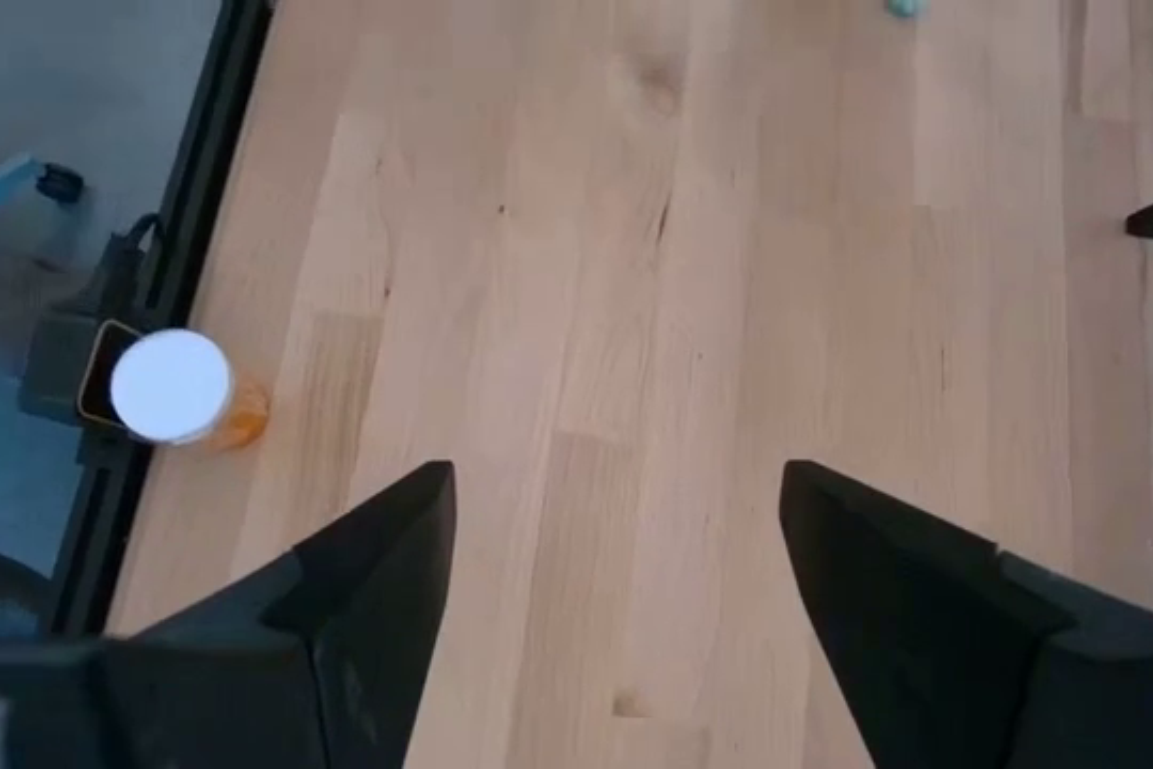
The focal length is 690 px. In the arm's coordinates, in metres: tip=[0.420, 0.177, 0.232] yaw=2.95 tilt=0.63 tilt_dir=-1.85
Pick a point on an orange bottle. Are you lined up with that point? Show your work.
Orange bottle: pixel (178, 389)
Spot straight below the gripper: (543, 545)
Offset right in the image ~ -0.150 m
Offset up in the image ~ 0.056 m
Image right, in the arm's axes = (cos(yaw), sin(yaw)) = (cos(2.95), sin(2.95)) = (-0.982, 0.190)
Image up, in the arm's axes = (-sin(yaw), cos(yaw)) = (-0.190, -0.982)
Move = offset right * image right + offset up * image up = -0.150 * (-0.982, 0.190) + 0.056 * (-0.190, -0.982) = (0.137, -0.083) m
Goal = tip + move = (0.420, 0.177) + (0.137, -0.083) = (0.557, 0.094) m
Length of the move = sqrt(0.137**2 + (-0.083)**2) = 0.160 m
Lined up (within 0.02 m)? 0.160 >= 0.02, so no
